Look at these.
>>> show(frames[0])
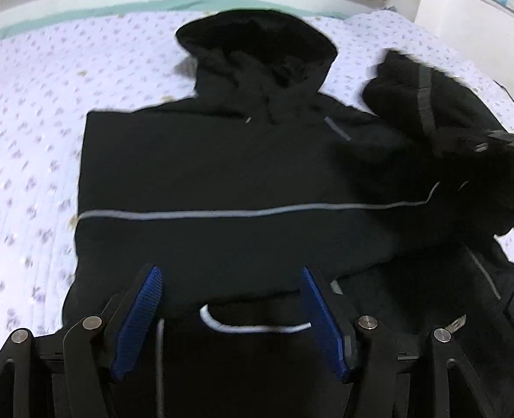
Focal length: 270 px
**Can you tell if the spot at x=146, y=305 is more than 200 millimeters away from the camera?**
No.

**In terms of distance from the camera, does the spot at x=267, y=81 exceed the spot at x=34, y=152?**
Yes.

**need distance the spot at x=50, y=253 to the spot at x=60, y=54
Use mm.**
Approximately 439 millimeters.

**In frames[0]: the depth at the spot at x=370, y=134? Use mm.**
Approximately 356 millimeters.

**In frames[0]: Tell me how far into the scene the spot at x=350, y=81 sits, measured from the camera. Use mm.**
Approximately 496 millimeters.

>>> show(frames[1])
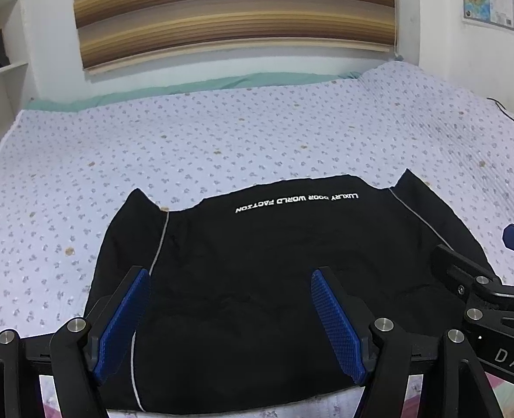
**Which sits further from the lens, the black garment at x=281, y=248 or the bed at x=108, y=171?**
The bed.

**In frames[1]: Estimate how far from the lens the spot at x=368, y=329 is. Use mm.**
Approximately 78 millimeters.

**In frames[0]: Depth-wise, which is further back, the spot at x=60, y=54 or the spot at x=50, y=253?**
The spot at x=60, y=54.

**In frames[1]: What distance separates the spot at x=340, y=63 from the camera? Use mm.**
Approximately 1005 millimeters.

